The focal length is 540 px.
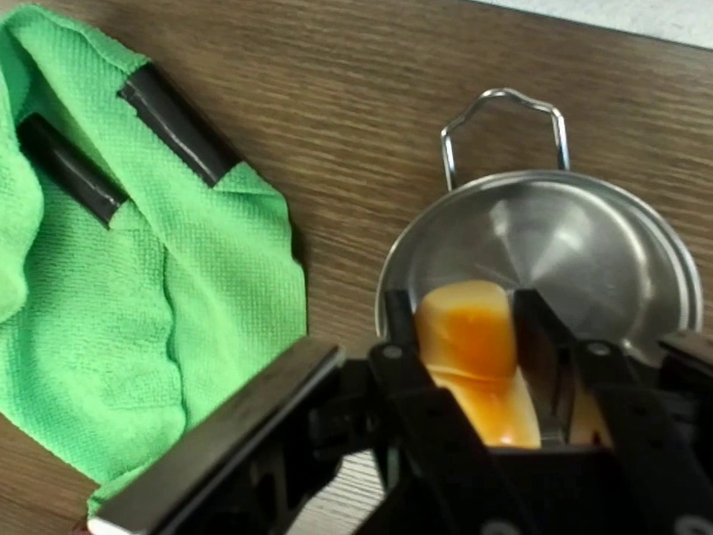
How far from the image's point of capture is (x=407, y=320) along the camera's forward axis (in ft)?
0.508

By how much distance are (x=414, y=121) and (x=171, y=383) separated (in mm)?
158

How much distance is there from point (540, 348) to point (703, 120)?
0.099m

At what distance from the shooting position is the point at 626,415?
9.6 centimetres

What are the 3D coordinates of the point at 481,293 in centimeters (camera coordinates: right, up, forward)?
(3.7, -0.8, 16.1)

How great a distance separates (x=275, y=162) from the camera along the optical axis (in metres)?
0.214

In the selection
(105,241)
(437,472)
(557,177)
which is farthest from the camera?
(105,241)

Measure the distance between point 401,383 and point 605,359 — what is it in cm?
4.9

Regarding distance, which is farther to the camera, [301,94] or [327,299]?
[327,299]

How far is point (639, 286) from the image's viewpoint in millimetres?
186

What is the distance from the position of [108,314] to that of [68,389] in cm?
4.6

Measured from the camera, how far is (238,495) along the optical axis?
3.41 inches

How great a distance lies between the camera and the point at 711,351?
4.65 inches

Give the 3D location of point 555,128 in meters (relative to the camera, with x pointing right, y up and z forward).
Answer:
(0.068, 0.047, 0.183)

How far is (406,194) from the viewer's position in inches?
8.07

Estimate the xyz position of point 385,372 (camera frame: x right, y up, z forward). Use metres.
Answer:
(0.007, -0.024, 0.123)

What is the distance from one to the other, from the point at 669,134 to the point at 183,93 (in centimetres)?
17.4

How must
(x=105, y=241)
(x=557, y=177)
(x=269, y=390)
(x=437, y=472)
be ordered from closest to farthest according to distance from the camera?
1. (x=437, y=472)
2. (x=269, y=390)
3. (x=557, y=177)
4. (x=105, y=241)

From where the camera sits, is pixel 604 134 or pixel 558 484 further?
pixel 604 134

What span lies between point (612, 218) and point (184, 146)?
153mm

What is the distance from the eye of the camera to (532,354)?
5.82 inches

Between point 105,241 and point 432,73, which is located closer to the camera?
point 432,73

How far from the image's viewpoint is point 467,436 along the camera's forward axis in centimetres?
9.3
